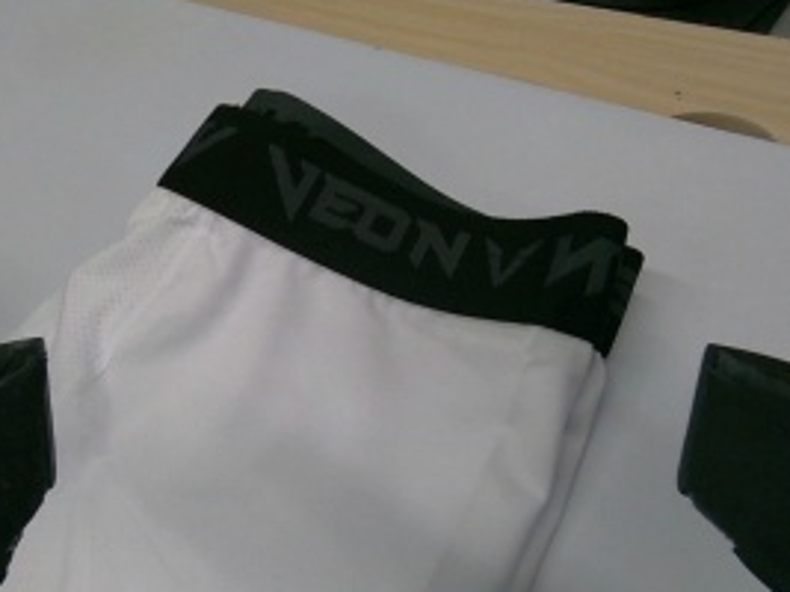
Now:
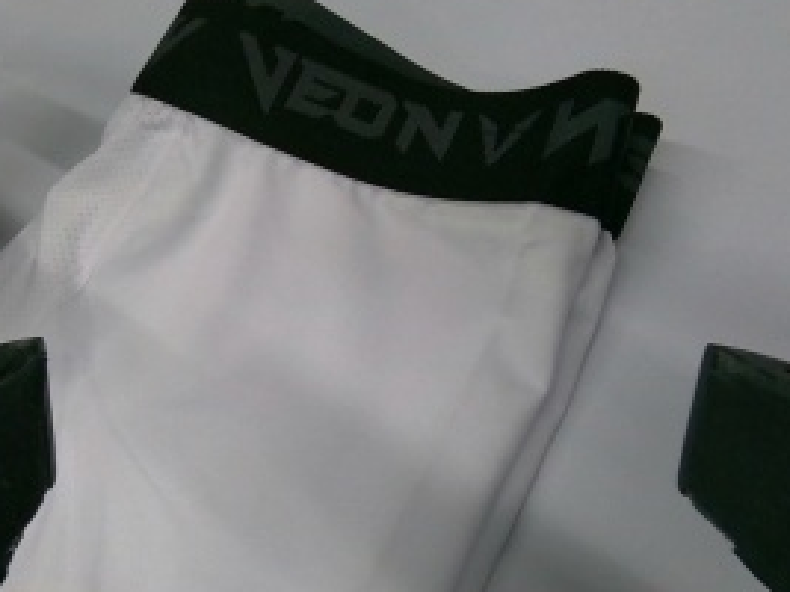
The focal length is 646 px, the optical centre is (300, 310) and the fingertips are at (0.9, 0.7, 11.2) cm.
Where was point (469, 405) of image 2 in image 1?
[476, 509]
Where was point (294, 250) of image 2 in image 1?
[310, 348]
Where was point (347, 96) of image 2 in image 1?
[366, 211]
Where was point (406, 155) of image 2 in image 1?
[419, 270]
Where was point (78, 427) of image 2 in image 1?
[95, 511]
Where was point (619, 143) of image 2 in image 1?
[611, 277]
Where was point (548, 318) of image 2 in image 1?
[548, 431]
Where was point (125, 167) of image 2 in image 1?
[151, 258]
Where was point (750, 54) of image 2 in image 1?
[716, 196]
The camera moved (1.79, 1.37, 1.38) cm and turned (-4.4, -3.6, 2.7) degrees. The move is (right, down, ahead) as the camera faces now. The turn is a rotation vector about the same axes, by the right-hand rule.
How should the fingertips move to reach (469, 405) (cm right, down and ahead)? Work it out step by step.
Same point in image 1: (476, 509)
Lens distortion: small
Corrected for the turn = (476, 509) rotated by (4.4, 3.6, -2.7) degrees = (524, 450)
Parallax in x = 524 - 469 = 55 px
Pixels from centre = 524 - 300 = 224 px
Depth = (focal length · move right - pixels from centre · move ahead) / parallax = (646 · 1.79 - 224 · 1.38) / 55 = (1156.34 - 309.12) / 55 = 847.22 / 55 = 15.4 cm
Right of the camera = (x - centre x) · depth / focal length = (469 - 300) · 15.4 / 646 = 4.0 cm
Down from the camera = (y - centre y) · depth / focal length = (405 - 310) · 15.4 / 646 = 2.3 cm
Offset = (right, down, depth) - fingertips = (4.0, 2.3, 15.4) - (0.9, 0.7, 11.2) = (3.1, 1.6, 4.2) cm
Between the fingers? no
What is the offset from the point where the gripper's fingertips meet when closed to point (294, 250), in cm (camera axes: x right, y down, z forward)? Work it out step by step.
Same point in image 1: (310, 348)
Lens distortion: small
Corrected for the turn = (310, 348) rotated by (4.4, 3.6, -2.7) degrees = (351, 297)
Parallax in x = 351 - 294 = 57 px
Pixels from centre = 351 - 300 = 51 px
Depth = (focal length · move right - pixels from centre · move ahead) / parallax = (646 · 1.79 - 51 · 1.38) / 57 = (1156.34 - 70.38) / 57 = 1085.96 / 57 = 19.1 cm
Right of the camera = (x - centre x) · depth / focal length = (294 - 300) · 19.1 / 646 = -0.2 cm
Down from the camera = (y - centre y) · depth / focal length = (250 - 310) · 19.1 / 646 = -1.8 cm
Offset = (right, down, depth) - fingertips = (-0.2, -1.8, 19.1) - (0.9, 0.7, 11.2) = (-1.1, -2.5, 7.9) cm
Between the fingers? no
